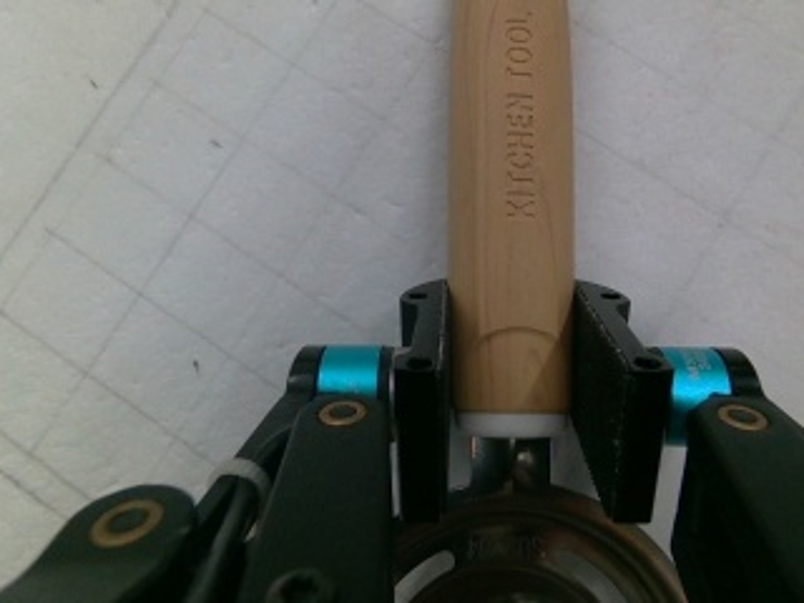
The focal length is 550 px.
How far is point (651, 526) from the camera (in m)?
0.094
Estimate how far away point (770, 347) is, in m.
0.109
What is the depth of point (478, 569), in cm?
8.4
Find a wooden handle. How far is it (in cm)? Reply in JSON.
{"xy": [511, 69], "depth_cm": 8.9}
